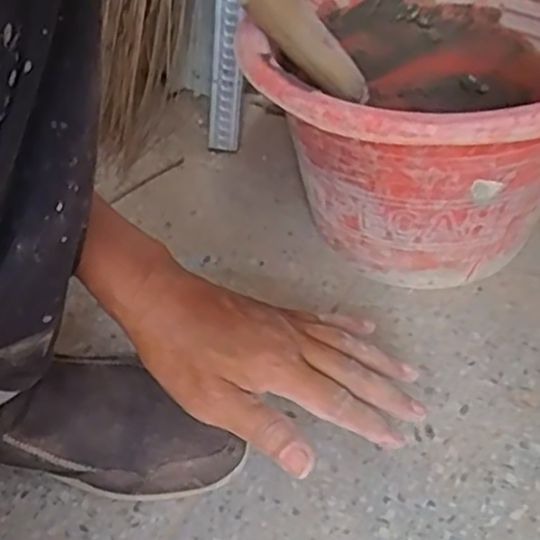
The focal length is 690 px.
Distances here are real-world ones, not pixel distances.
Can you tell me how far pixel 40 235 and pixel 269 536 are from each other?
252 millimetres

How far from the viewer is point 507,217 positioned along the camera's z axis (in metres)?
0.521

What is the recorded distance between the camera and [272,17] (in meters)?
0.501

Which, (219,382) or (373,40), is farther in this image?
(373,40)

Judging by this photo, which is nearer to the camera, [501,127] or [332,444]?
[501,127]

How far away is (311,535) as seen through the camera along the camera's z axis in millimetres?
433

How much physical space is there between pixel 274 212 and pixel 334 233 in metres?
0.096

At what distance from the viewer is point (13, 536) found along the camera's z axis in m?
0.436

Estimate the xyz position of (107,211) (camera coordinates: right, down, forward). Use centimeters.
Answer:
(-9.8, -3.4, 40.9)

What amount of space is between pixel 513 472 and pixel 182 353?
0.795 feet

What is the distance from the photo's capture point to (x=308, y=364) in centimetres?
40.0

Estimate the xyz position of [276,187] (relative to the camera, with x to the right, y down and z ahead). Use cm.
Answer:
(0.5, -7.7, 67.9)

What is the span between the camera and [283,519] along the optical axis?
1.452 feet

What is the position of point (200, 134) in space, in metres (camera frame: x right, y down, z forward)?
(-0.077, -0.144, 0.759)

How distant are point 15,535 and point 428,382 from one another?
1.031 feet

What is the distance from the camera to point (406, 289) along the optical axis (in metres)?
0.583

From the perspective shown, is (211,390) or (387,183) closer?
(211,390)

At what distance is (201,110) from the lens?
794 mm

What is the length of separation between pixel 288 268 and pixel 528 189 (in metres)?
0.199

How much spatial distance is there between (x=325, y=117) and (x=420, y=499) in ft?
0.825

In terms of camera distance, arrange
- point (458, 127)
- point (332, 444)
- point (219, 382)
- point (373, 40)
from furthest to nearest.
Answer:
1. point (373, 40)
2. point (332, 444)
3. point (458, 127)
4. point (219, 382)

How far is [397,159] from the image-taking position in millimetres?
468

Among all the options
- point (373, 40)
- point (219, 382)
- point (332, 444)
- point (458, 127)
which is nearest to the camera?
point (219, 382)
